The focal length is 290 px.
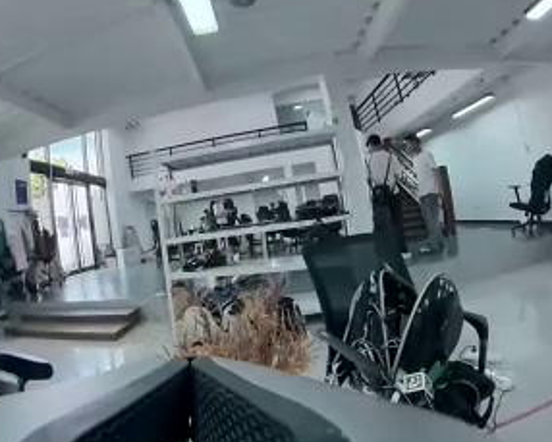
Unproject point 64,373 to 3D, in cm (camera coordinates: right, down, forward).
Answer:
(-176.8, 139.5, 193.7)

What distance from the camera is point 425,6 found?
2550mm

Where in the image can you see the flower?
(248, 331)

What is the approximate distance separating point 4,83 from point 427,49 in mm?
4924

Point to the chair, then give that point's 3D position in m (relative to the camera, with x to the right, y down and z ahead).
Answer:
(338, 275), at (0.263, 0.222, 1.234)

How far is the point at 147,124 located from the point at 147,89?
1628mm

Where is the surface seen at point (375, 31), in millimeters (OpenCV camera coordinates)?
(1115, -1906, 2765)

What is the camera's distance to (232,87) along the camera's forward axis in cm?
328.1

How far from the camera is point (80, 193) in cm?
426.0

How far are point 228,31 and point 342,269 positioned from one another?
2.444 m

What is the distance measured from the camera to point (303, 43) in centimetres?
299.3

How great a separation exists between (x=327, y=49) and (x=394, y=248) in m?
2.787

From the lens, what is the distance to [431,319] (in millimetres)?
908

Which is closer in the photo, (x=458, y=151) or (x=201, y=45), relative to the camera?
(x=201, y=45)

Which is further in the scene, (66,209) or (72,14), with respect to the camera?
(66,209)

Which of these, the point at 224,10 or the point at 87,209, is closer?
the point at 224,10

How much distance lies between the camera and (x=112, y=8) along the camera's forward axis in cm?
167.9

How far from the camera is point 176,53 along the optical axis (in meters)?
2.570

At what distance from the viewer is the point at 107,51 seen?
85.16 inches
